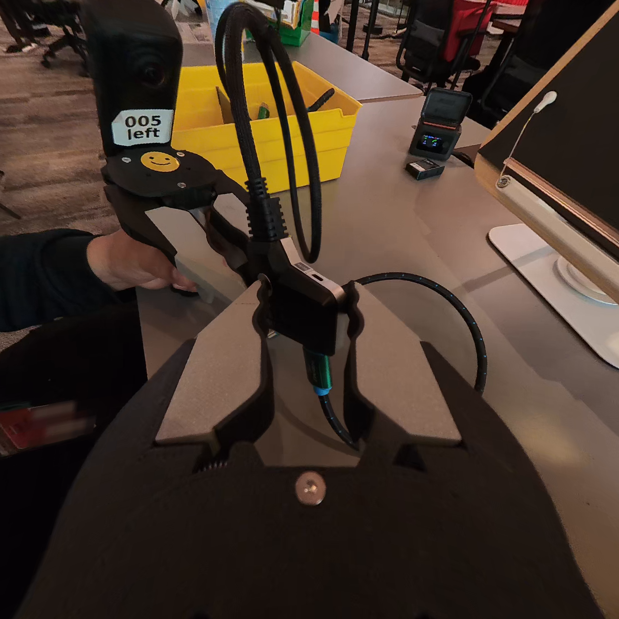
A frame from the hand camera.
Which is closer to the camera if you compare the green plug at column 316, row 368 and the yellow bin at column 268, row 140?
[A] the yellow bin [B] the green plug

B

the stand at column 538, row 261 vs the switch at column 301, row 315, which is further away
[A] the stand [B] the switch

A

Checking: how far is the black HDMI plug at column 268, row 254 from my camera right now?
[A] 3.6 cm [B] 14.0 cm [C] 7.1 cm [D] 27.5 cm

B

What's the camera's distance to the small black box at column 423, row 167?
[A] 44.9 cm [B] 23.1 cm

A

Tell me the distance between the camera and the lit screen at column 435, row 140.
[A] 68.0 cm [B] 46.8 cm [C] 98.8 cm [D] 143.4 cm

B

